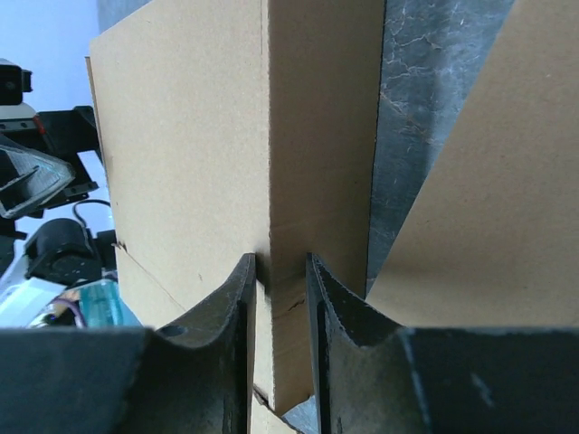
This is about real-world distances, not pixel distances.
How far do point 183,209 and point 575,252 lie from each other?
174 mm

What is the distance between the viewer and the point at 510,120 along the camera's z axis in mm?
107

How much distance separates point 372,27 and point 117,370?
0.499 ft

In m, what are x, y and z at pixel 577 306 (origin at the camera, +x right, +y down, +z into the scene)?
(0.086, 0.026, 0.104)

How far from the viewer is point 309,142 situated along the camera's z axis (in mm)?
136

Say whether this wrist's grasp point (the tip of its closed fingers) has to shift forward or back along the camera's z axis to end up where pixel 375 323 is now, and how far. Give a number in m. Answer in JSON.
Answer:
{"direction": "back", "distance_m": 0.072}

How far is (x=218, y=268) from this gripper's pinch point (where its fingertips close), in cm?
4.4

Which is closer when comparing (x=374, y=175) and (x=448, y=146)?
(x=448, y=146)

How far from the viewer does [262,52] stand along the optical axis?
11.9 cm

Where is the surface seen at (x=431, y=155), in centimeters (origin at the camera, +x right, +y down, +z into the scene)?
(5.7, -2.5, 14.0)

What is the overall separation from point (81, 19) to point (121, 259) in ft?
1.71

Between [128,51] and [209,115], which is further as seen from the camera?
[128,51]

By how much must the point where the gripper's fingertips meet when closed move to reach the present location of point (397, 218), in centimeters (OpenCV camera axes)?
(5.1, -1.8, 0.9)

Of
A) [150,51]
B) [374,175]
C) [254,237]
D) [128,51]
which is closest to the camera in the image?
[254,237]

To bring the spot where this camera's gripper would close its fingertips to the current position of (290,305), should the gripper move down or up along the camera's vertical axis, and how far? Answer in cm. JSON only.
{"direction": "down", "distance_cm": 1.9}

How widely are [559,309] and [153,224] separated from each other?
0.23 meters

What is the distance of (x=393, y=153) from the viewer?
0.15 m

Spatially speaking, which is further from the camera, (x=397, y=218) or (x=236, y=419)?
(x=397, y=218)

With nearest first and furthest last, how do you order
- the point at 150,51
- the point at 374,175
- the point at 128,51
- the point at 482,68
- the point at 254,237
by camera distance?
the point at 482,68, the point at 254,237, the point at 374,175, the point at 150,51, the point at 128,51

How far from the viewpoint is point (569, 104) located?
0.10 metres

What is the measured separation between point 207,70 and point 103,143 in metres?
0.22

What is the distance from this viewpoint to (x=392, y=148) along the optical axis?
0.15 m

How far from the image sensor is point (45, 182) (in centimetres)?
30.5

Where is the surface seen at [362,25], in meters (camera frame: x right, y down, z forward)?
(0.029, -0.076, 0.139)

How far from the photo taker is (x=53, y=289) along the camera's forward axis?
47.9 cm

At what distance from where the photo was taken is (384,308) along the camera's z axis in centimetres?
15.2

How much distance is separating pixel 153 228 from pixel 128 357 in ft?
0.77
